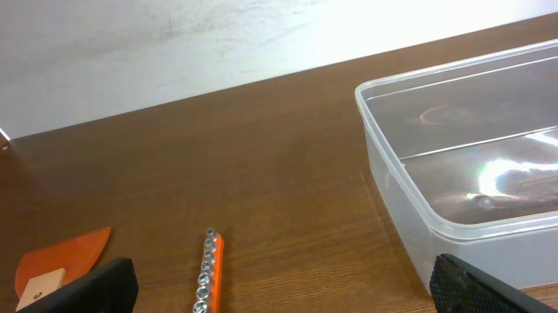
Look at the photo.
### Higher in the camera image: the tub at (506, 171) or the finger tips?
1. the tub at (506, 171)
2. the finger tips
1

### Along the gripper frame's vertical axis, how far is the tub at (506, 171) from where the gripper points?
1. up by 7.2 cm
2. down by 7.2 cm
2

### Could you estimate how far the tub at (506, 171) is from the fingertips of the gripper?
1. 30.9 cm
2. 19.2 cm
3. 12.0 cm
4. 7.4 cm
1

